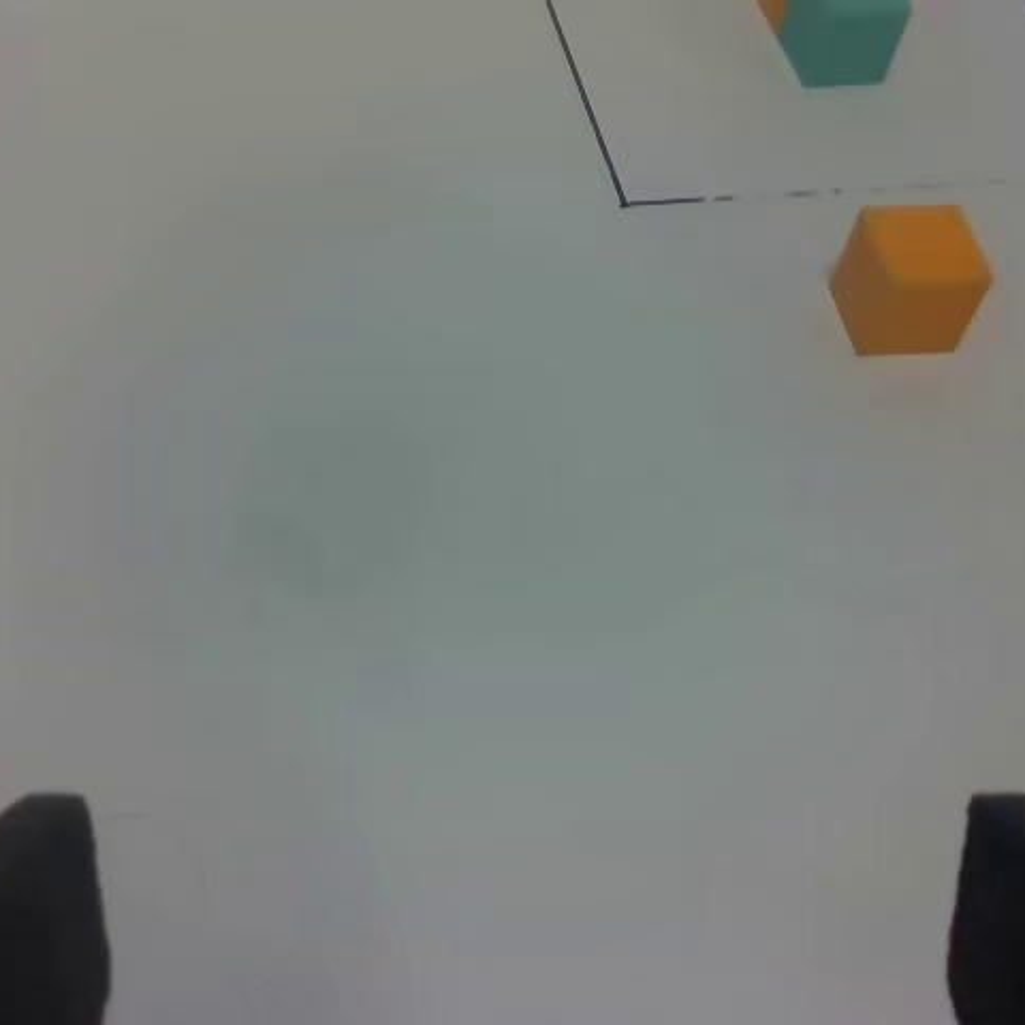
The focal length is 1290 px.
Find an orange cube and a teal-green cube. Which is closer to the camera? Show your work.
Orange cube: at (912, 276), depth ≈ 46.7 cm
Teal-green cube: at (838, 41), depth ≈ 57.5 cm
Comparison: 46.7 < 57.5
Answer: orange cube
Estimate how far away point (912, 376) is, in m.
0.489
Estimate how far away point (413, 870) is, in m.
0.355
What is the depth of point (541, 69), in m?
0.581
